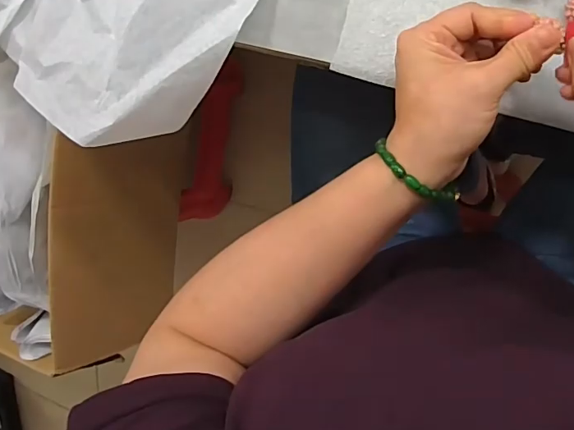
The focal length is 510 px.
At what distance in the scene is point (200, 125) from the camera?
890 mm

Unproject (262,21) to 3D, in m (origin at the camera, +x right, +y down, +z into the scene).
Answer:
(-0.019, -0.121, 0.306)

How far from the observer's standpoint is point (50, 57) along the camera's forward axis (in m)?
0.277

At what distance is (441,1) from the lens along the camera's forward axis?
27.7 cm

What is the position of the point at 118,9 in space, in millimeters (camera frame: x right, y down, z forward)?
(-107, -116, 275)

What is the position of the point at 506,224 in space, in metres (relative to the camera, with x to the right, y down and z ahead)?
(0.233, 0.014, 0.507)

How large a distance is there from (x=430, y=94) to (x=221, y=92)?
0.726 m

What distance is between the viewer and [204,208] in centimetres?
100.8

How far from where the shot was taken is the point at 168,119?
286 millimetres

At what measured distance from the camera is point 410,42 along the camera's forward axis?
0.246 m

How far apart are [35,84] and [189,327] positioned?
17.3 centimetres

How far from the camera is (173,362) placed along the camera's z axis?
29.2cm

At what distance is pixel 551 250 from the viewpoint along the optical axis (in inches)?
18.08

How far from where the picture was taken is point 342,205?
26.6 cm
